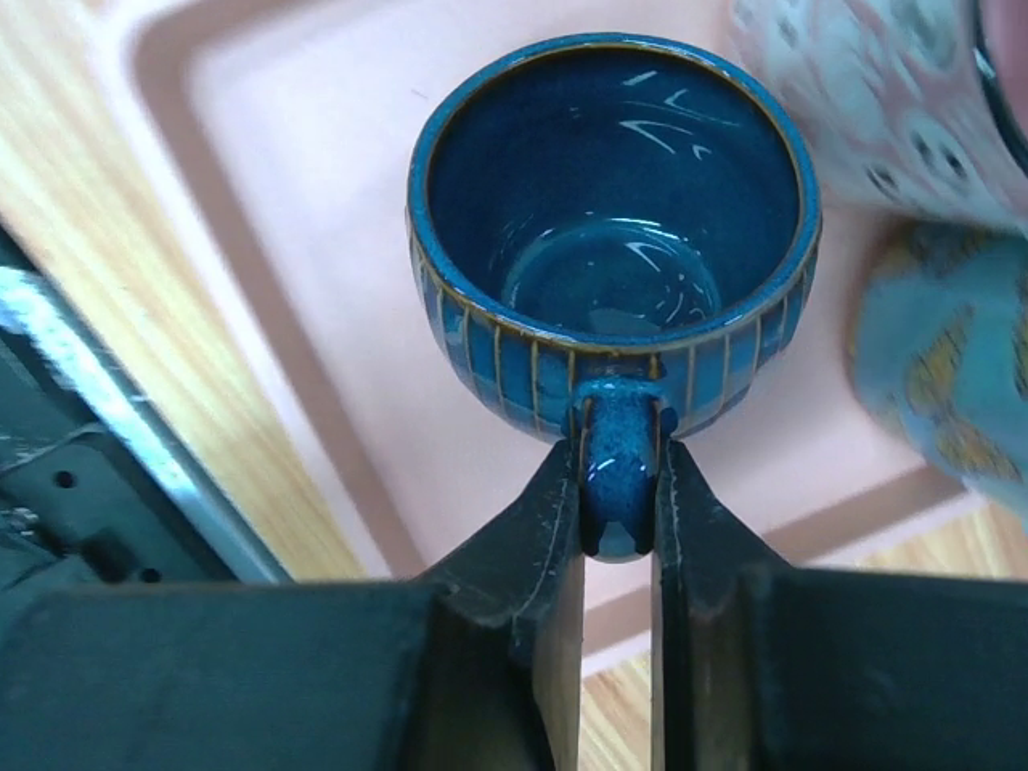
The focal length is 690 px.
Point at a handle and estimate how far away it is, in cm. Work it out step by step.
Position in the image: (615, 400)
Opposite edges: (619, 378), (619, 561)
Size in the image = 561 - 378 = 183 px
True size ~ 3.3 cm
Distance from the camera = focal length * true size / size in the image = 690 * 3.3 / 183 = 12.4 cm
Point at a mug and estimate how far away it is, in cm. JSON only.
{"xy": [615, 212], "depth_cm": 17.6}
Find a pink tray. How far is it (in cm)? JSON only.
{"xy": [275, 95], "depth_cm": 18.6}
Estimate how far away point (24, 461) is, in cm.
21.6
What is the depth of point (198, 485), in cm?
22.8
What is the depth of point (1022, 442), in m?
0.146
